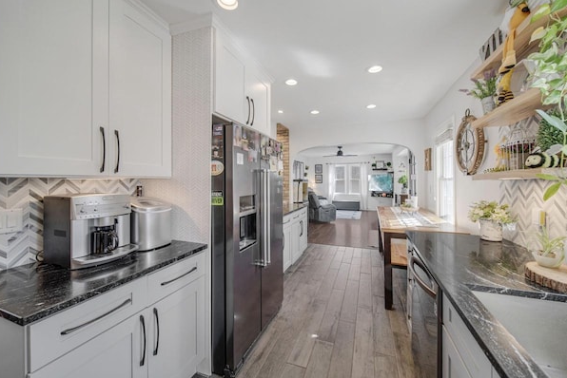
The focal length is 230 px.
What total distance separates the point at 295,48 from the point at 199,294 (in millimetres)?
2058

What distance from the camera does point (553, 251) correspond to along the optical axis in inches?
40.9

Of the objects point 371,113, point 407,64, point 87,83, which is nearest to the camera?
point 87,83

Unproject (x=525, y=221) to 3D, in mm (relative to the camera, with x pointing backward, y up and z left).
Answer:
(-1498, -221, -1640)

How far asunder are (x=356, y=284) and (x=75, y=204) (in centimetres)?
291

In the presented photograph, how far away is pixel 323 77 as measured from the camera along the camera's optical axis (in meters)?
2.47

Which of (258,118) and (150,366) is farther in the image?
(258,118)

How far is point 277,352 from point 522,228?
200 centimetres

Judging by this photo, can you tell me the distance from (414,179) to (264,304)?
154 inches

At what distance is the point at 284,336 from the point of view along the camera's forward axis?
203cm

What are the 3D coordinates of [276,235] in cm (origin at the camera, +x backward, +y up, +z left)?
(-232, -46, 6)

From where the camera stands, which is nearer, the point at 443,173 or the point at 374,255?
the point at 443,173

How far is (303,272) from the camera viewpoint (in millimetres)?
3416

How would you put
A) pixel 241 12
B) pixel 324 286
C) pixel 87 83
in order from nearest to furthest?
pixel 87 83
pixel 241 12
pixel 324 286

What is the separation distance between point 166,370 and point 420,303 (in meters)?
1.51

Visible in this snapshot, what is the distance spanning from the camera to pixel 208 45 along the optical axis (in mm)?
1618

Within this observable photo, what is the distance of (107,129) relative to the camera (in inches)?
53.3

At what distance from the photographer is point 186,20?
5.39 ft

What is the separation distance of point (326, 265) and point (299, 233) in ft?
2.25

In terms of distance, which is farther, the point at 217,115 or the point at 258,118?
the point at 258,118

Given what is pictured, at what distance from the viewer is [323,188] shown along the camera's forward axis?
1008 centimetres

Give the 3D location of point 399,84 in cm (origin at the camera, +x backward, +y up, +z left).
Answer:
(-260, 121, -134)

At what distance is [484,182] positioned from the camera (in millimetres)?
2011
